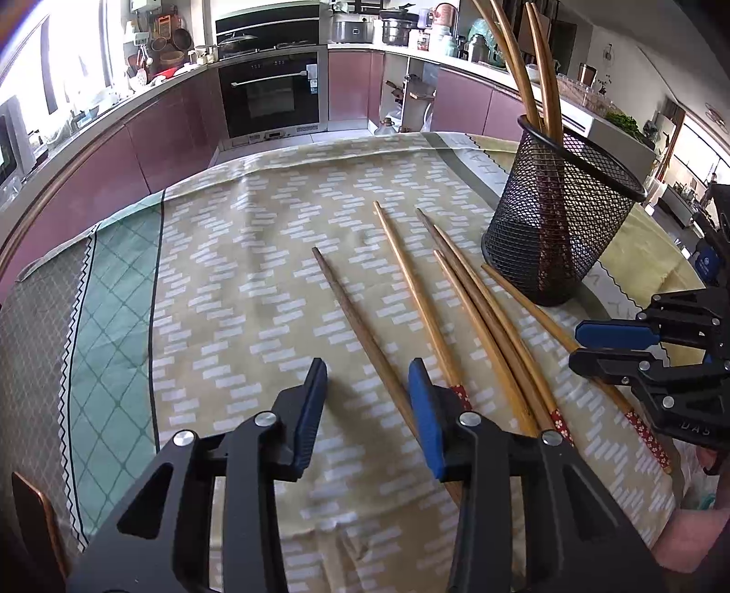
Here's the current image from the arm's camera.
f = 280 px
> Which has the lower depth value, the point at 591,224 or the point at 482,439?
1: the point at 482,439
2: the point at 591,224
1
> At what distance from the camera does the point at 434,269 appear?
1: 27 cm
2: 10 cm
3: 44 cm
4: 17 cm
4
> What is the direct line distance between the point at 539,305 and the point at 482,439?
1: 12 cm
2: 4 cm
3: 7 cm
1
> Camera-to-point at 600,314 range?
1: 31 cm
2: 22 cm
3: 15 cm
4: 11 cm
3
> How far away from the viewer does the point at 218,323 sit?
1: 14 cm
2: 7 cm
1
